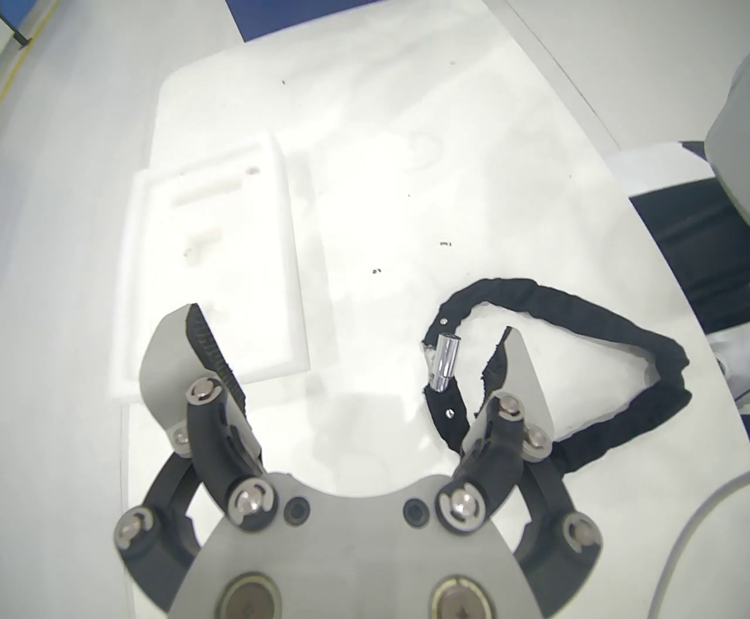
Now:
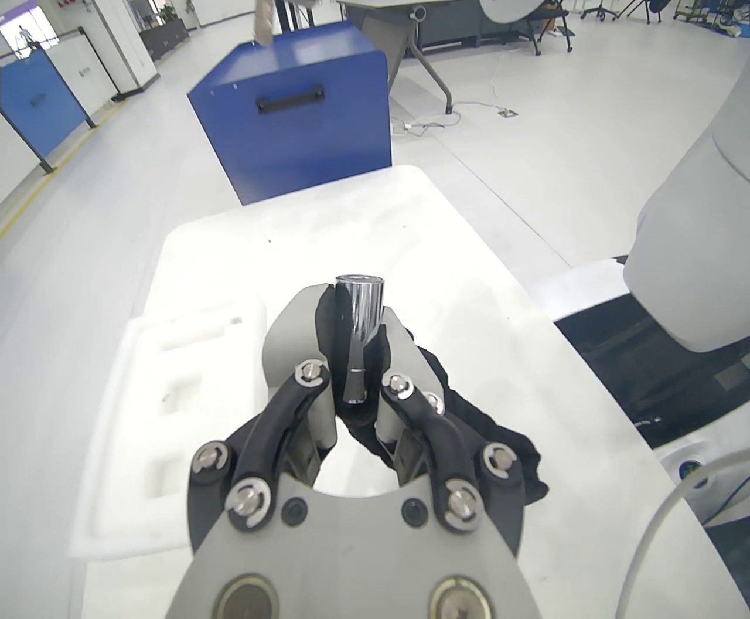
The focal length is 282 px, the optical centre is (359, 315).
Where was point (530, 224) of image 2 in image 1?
[587, 97]
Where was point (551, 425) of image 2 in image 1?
[601, 289]
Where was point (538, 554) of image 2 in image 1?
[569, 404]
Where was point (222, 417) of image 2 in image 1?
[252, 270]
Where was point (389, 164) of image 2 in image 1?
out of view
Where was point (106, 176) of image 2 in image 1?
[84, 40]
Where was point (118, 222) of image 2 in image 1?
[104, 93]
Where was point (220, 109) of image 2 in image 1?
out of view
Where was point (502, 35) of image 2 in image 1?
out of view
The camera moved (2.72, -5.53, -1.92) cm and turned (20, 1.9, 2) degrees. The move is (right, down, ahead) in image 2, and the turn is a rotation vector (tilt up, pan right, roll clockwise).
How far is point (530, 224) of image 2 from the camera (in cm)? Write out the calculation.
Same point in image 1: (587, 97)
Lens distortion: too large to triangulate
Depth ≈ 136.8 cm
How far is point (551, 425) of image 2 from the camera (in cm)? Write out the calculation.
Same point in image 1: (601, 289)
Lens distortion: too large to triangulate
Depth ≈ 28.6 cm
